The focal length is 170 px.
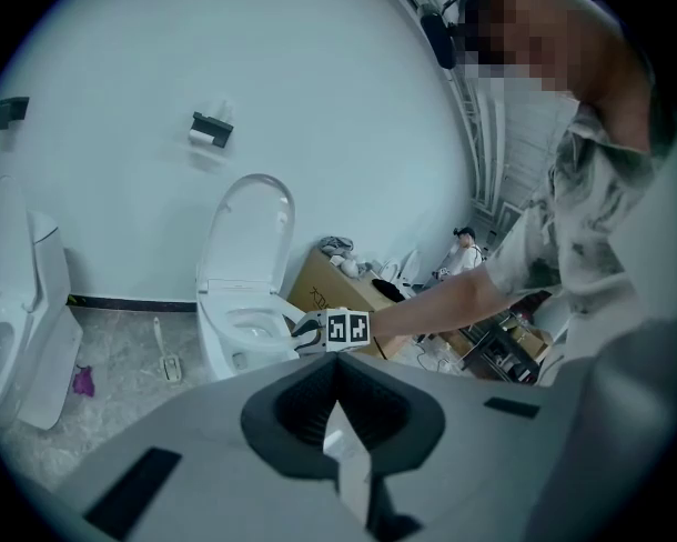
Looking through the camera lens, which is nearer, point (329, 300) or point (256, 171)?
point (256, 171)

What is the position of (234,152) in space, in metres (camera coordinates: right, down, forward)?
(-0.490, -0.556, 0.610)

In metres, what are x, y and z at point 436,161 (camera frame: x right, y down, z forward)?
(1.119, -1.237, 1.529)

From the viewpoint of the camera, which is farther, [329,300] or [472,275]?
[329,300]

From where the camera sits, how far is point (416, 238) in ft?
7.371

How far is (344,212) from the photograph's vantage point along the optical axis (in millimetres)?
1242

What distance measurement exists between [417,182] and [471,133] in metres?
1.205

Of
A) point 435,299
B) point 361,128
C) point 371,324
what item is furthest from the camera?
point 361,128

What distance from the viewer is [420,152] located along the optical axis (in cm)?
130.8

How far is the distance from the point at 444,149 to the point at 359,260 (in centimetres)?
170.8

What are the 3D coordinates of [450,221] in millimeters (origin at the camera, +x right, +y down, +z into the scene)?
(2106, -923, 2744)

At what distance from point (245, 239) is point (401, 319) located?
27.07 inches

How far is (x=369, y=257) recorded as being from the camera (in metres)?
1.790

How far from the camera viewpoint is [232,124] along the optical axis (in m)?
0.525

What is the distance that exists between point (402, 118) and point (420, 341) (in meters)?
2.710

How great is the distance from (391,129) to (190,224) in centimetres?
146.1

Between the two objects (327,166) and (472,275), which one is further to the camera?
(327,166)

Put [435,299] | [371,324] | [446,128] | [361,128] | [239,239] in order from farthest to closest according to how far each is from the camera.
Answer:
1. [446,128]
2. [361,128]
3. [239,239]
4. [371,324]
5. [435,299]

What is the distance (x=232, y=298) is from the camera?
2.250 ft

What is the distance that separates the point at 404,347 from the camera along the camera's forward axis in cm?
198.8

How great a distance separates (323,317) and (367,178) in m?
1.162

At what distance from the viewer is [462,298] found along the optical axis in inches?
11.74

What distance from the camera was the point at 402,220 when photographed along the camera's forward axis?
176.7cm
